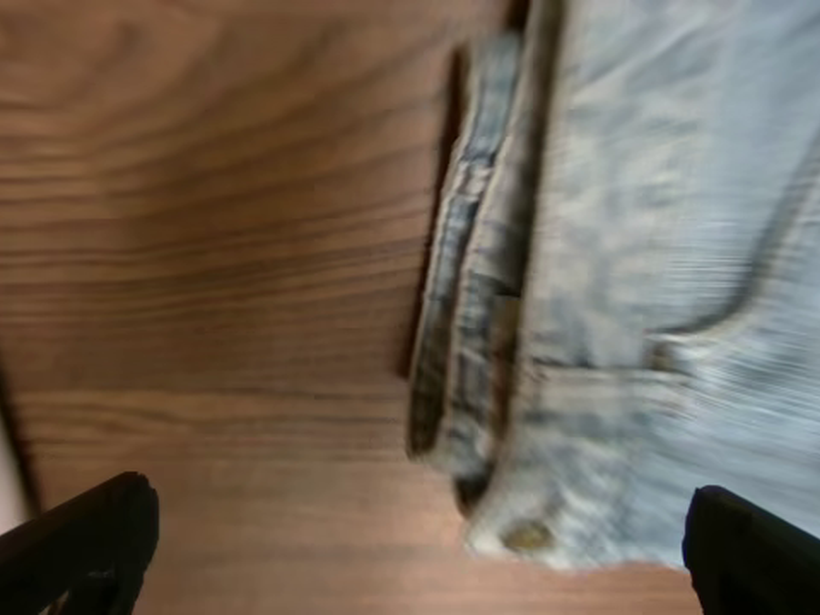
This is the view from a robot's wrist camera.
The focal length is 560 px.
**Question:** Forward distance along the gripper's axis, fingertips to the denim at (743, 292) in cm?
**Answer:** 10.9 centimetres

**Question:** To grab the denim at (743, 292), do I steer left or right?
**Answer:** right

